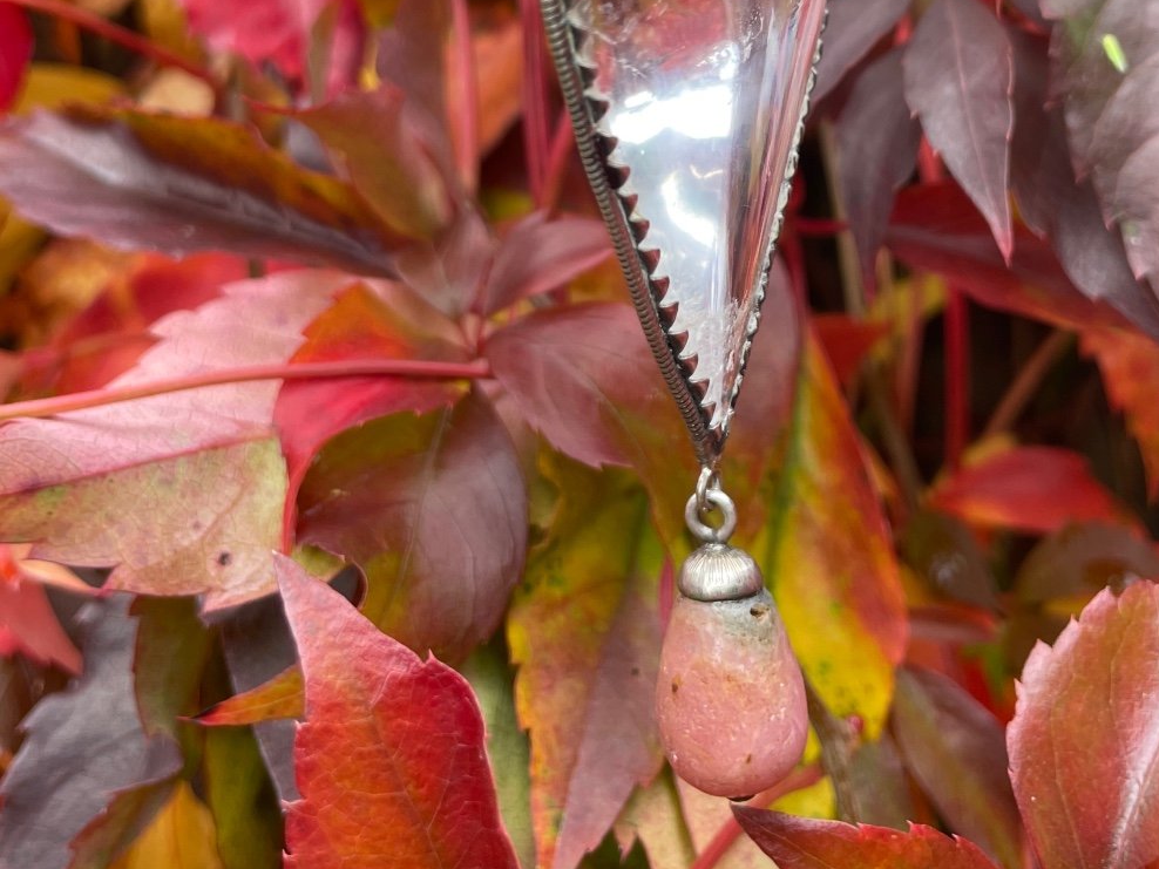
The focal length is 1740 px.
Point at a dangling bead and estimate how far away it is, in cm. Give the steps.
Location: (727, 679)
Opposite edges: (713, 542), (739, 798)
Size in the image = sqrt((739 - 713)^2 + (798 - 542)^2) = 257 px
True size: about 1.8 cm
Depth = focal length * true size / size in the image = 1740 * 1.8 / 257 = 12.2 cm
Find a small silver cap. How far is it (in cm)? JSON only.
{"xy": [719, 574], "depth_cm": 12.5}
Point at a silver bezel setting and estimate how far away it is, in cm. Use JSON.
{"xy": [578, 49], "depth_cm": 12.0}
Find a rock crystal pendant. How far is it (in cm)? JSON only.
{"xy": [689, 129], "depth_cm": 12.8}
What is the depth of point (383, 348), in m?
0.143
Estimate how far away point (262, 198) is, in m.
0.152
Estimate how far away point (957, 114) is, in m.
0.138
